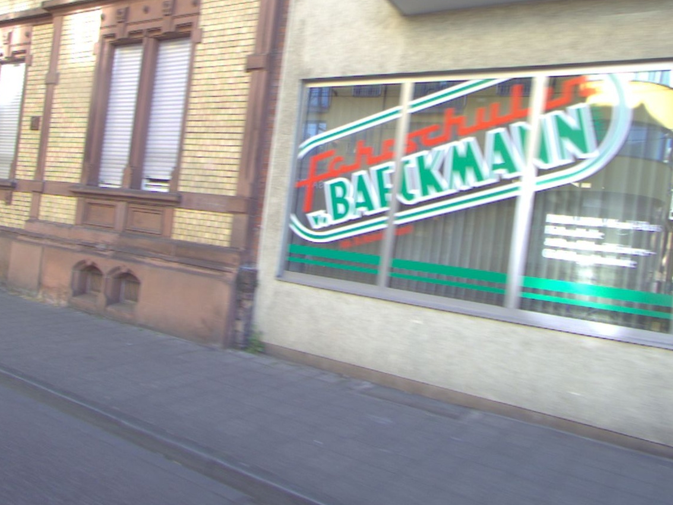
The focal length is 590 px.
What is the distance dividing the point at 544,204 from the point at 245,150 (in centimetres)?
355

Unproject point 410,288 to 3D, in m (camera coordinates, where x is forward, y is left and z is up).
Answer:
(6.58, -0.83, -0.39)

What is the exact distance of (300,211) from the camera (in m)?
7.36

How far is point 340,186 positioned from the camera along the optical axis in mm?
6726

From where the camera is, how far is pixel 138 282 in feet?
27.2

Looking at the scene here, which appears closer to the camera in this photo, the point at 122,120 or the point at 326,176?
the point at 326,176

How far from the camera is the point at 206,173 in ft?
24.8

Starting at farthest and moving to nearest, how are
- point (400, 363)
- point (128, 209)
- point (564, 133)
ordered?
point (128, 209), point (400, 363), point (564, 133)

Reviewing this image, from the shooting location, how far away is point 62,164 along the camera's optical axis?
30.4 ft

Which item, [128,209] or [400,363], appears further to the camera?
[128,209]

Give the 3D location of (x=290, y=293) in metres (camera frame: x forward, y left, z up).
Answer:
(6.90, 0.55, -0.46)

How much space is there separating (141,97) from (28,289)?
11.5ft

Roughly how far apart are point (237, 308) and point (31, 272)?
13.9 feet

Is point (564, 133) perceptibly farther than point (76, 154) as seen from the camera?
No

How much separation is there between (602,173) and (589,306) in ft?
4.17

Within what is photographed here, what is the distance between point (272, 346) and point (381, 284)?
5.22 feet

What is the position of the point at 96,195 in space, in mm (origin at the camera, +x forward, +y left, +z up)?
(8662, 3554, 805)

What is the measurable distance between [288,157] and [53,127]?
476 cm

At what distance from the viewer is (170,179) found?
790 centimetres

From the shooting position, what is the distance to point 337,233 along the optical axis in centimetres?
668

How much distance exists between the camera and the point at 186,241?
768 cm

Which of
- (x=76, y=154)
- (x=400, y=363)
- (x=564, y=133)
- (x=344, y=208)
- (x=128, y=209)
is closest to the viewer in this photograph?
(x=564, y=133)

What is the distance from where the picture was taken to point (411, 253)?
6.59 m
